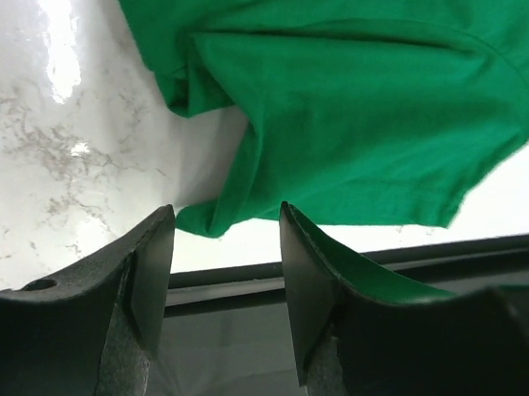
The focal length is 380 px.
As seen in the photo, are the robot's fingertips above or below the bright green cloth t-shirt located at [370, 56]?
below
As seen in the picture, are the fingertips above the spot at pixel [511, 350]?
yes
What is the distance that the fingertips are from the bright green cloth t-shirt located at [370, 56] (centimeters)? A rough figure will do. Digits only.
9
